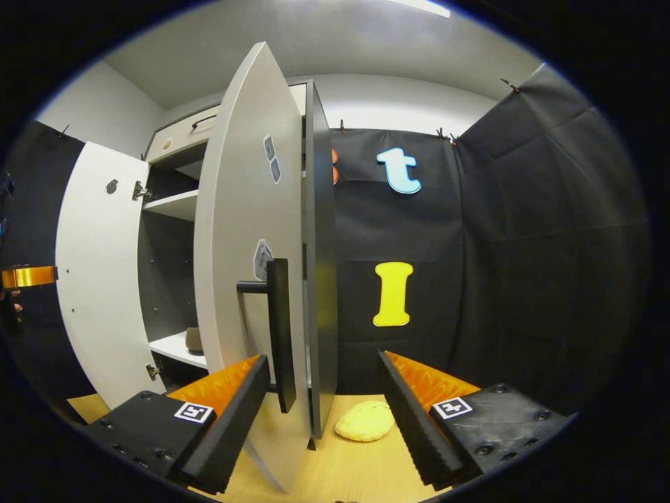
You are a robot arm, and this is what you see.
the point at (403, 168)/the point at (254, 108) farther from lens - The point at (403, 168).
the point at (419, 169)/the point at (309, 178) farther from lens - The point at (419, 169).
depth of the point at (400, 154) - 96.6 centimetres.
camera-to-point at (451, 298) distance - 89.4 centimetres.
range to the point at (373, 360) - 87.9 centimetres.
